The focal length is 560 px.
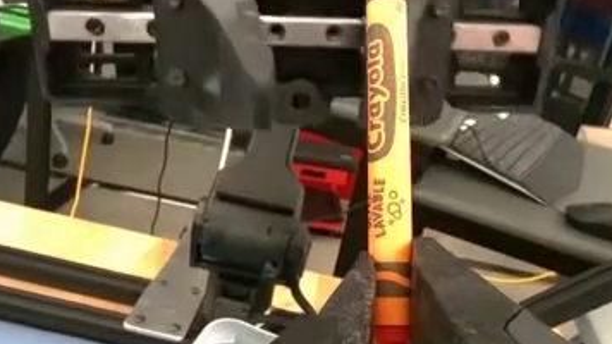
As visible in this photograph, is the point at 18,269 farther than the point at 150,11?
Yes

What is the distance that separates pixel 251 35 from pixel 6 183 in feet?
7.749

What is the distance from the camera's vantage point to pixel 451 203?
731mm

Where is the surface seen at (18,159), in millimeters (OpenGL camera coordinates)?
(-1216, 54, -2368)

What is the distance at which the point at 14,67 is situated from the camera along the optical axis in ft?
6.090

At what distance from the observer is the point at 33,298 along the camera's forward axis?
46.3 cm

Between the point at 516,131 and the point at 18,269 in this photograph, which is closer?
the point at 18,269

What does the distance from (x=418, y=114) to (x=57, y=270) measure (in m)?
0.421

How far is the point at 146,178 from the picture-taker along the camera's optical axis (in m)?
2.622

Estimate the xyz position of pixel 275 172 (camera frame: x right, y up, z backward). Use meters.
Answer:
(-0.023, -0.001, -0.426)

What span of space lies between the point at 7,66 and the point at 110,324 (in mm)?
1692

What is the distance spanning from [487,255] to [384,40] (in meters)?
0.696

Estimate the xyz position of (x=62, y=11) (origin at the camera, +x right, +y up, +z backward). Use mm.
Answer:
(-81, 54, -186)

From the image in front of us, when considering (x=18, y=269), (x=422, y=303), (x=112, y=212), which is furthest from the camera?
(x=112, y=212)

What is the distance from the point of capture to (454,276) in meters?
0.086

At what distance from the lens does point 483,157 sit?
803 millimetres

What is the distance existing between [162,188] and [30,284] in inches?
83.53

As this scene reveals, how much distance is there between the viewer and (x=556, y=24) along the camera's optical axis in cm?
19.4

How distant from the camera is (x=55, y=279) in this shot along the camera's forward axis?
0.494 metres

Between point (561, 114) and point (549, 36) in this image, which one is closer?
point (549, 36)

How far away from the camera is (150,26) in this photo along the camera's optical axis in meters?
0.189

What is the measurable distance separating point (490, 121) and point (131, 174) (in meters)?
2.014

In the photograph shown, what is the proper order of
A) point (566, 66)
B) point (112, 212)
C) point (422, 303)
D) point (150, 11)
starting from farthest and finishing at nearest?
1. point (566, 66)
2. point (112, 212)
3. point (150, 11)
4. point (422, 303)
